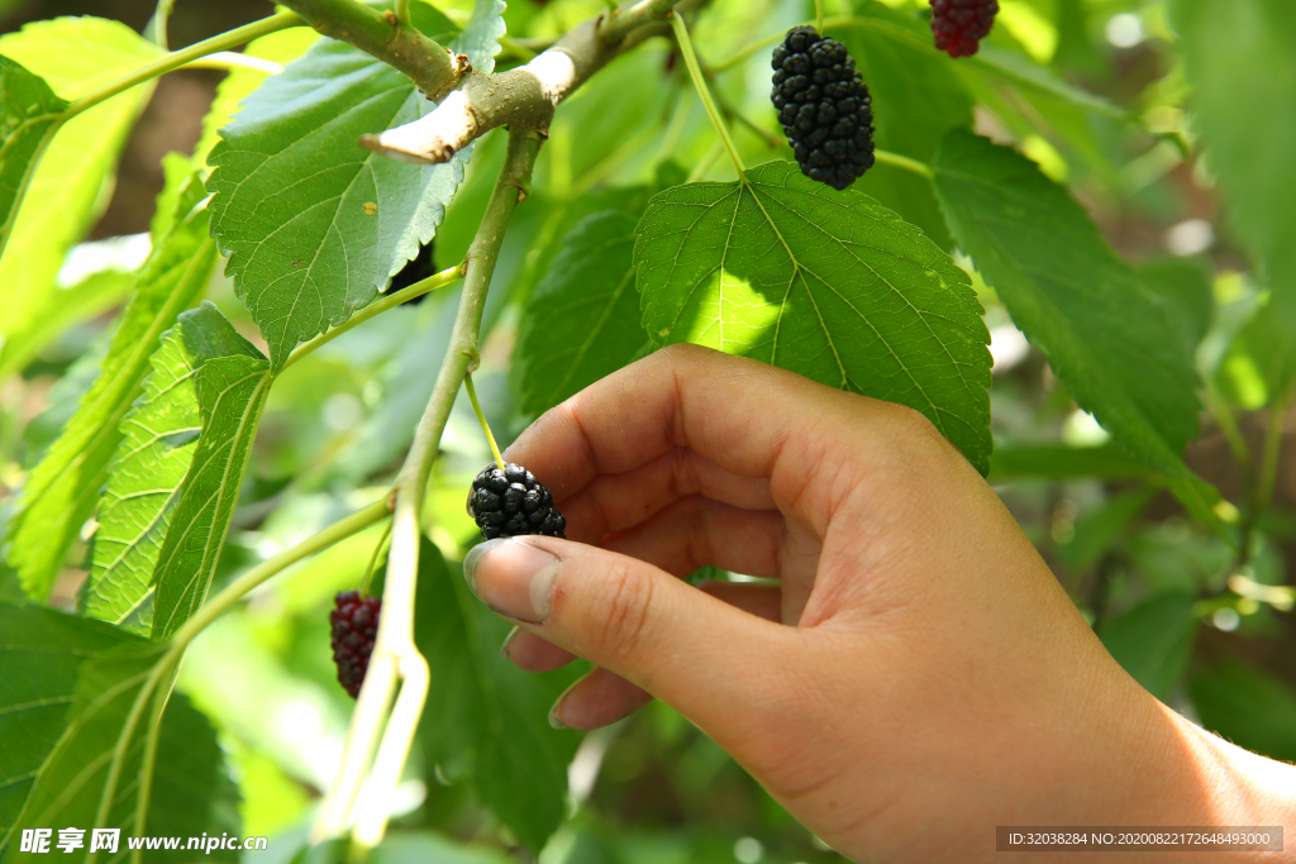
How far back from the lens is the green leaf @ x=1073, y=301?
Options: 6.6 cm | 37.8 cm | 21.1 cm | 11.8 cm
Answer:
21.1 cm
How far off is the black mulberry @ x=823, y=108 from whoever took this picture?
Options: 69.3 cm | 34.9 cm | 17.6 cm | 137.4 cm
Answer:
17.6 cm
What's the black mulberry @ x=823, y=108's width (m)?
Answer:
0.015 m
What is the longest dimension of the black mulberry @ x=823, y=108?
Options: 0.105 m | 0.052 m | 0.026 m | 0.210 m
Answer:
0.026 m
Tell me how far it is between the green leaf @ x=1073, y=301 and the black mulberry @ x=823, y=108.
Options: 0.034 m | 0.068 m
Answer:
0.068 m
